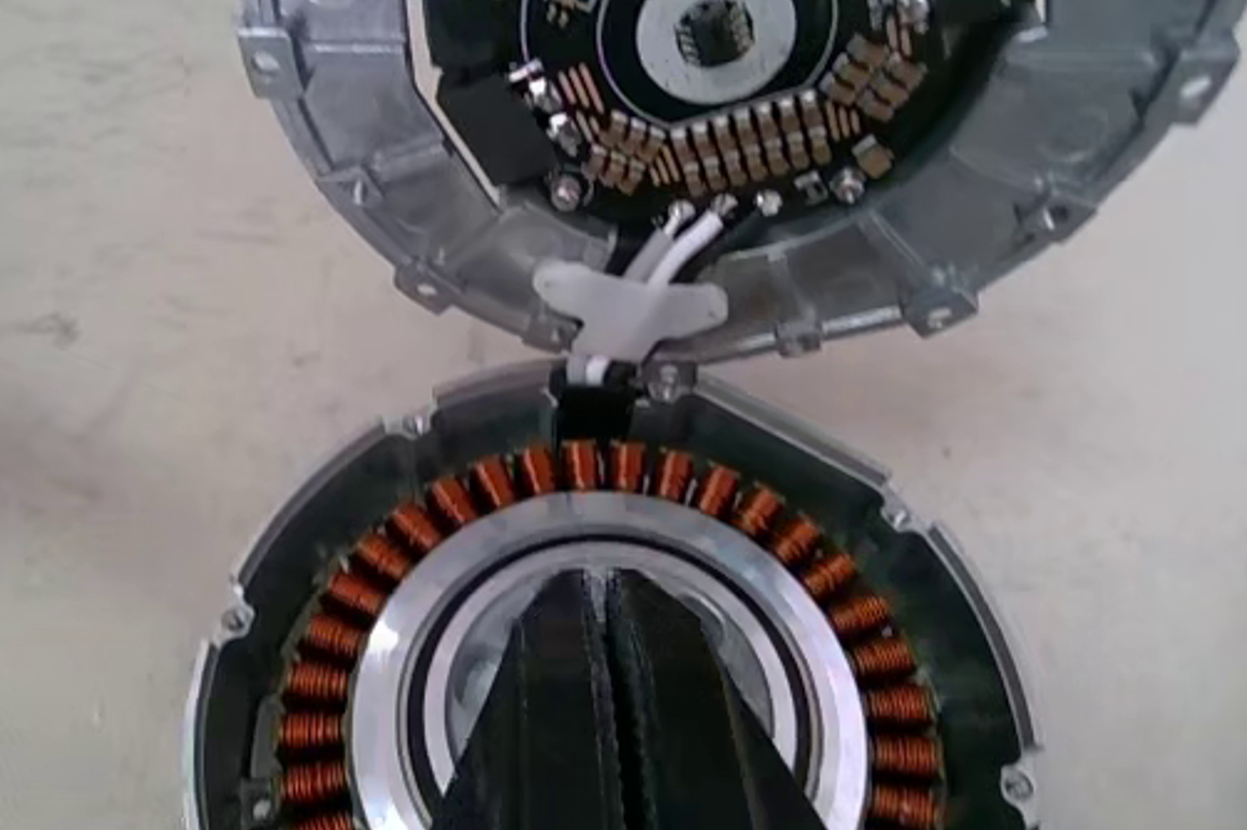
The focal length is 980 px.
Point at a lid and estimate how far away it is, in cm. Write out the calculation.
Pixel: (676, 110)
Endpoints: (281, 121), (1188, 121)
Size in the image = 1188 - 281 = 907 px
Real size ≈ 9.0 cm
Distance from the camera = focal length × real size / size in the image = 980 × 9.0 / 907 = 9.7 cm
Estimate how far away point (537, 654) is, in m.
0.08
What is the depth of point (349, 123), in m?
0.10
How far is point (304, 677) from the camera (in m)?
0.11
